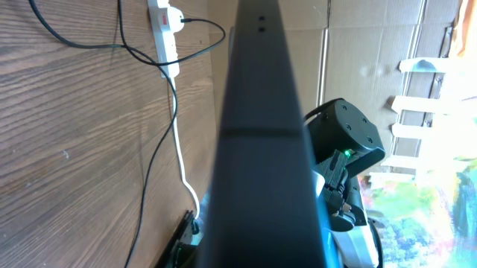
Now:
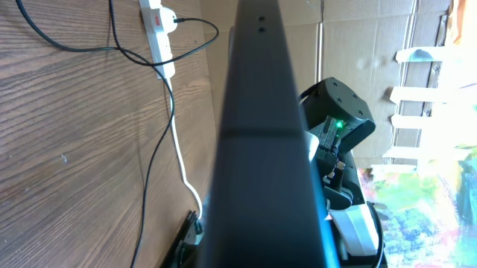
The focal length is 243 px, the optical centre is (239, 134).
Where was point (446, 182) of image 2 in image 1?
[444, 193]
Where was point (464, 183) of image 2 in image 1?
[461, 195]
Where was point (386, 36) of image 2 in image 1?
[391, 45]
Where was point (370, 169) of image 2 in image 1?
[368, 176]
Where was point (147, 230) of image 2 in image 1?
[144, 228]
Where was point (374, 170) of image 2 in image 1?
[372, 178]
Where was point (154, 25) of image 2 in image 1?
[161, 24]
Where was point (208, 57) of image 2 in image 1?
[212, 57]
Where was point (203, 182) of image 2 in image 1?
[201, 182]
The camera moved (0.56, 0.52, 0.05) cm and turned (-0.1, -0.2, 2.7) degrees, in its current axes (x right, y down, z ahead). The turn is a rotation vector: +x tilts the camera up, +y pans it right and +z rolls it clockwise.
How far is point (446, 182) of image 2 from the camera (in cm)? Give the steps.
Match in image 1: (444, 193)
Lens distortion: small
Corrected for the turn = (444, 193) rotated by (0.1, 0.2, -2.7) degrees = (448, 183)
Parallax in x = 448 - 446 = 2 px, too small to triangulate
Depth by eye ≈ 101.0 cm
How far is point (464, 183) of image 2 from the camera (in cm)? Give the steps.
Match in image 1: (461, 195)
Lens distortion: small
Corrected for the turn = (461, 195) rotated by (0.1, 0.2, -2.7) degrees = (465, 184)
Parallax in x = 465 - 464 = 1 px, too small to triangulate
Depth by eye ≈ 100.0 cm
